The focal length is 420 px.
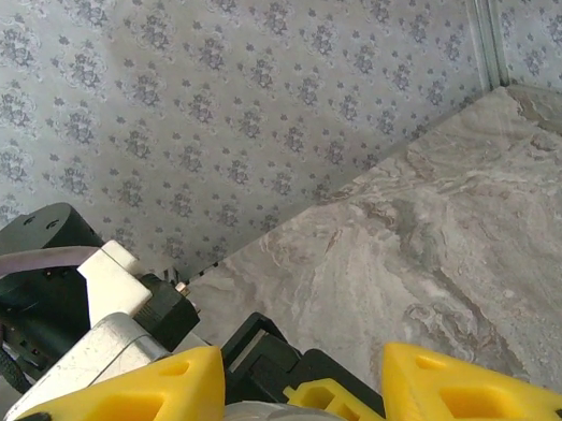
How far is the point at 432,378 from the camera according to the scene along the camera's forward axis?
7.2 centimetres

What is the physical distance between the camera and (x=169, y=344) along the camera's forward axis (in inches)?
5.48

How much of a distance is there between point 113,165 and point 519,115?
67.0cm

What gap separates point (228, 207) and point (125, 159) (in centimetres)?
19.5

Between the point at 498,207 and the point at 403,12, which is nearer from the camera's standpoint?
the point at 498,207

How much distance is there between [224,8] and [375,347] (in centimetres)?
52.5

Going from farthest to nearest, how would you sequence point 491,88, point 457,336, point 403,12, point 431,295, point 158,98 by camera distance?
1. point 491,88
2. point 403,12
3. point 158,98
4. point 431,295
5. point 457,336

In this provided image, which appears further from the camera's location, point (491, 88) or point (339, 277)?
point (491, 88)

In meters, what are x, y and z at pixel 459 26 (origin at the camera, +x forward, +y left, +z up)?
(0.757, -0.331, 0.342)

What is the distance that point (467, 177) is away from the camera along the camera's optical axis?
61.5 cm

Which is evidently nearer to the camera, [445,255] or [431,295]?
[431,295]

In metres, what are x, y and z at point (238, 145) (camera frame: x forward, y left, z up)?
(0.729, 0.074, 0.113)

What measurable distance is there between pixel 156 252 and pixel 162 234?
3.9 centimetres

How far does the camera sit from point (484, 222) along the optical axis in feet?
1.748

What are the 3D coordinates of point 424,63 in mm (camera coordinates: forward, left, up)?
(770, -270, 275)

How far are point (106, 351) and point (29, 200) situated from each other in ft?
2.127

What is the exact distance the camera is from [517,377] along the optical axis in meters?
0.374

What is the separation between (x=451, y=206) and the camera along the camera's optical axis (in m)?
0.582

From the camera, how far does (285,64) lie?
694 millimetres

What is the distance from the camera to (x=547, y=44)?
0.672 metres

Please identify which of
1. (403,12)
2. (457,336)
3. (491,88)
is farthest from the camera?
(491,88)

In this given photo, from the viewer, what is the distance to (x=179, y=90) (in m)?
0.663

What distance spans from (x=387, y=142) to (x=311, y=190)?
0.586 feet
